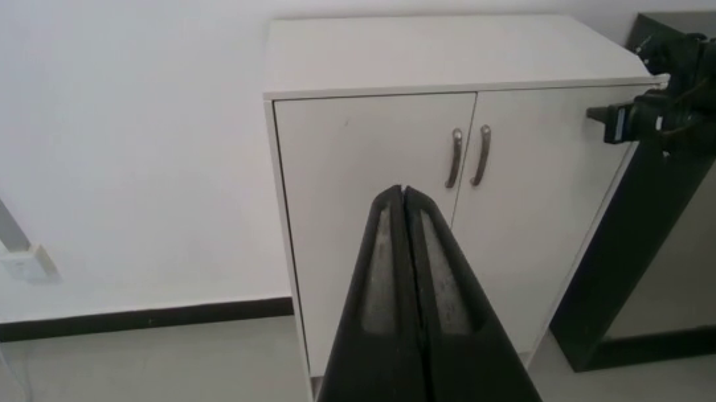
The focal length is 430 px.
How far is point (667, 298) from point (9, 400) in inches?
60.50

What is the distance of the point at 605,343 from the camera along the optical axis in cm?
99.7

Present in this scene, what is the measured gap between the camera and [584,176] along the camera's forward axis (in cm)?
65.0

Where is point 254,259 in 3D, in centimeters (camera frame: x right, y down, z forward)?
(-25.4, 14.5, 106.8)

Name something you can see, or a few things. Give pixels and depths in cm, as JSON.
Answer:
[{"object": "cabinet", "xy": [343, 175], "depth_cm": 58.2}]

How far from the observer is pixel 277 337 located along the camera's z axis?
1.151 metres

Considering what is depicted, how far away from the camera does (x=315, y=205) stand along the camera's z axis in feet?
1.985

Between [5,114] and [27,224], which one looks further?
[27,224]

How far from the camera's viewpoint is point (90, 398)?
103.0 centimetres

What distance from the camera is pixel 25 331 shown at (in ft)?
3.656

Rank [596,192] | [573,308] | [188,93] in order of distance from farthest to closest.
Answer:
1. [573,308]
2. [188,93]
3. [596,192]

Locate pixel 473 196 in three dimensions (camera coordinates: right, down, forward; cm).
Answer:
(17.2, -0.7, 64.4)

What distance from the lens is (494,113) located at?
55.8cm

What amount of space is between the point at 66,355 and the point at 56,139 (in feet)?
2.026

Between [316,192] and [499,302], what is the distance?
458 millimetres

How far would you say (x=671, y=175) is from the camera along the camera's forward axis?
73.5 centimetres

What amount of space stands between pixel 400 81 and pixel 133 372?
1005 millimetres
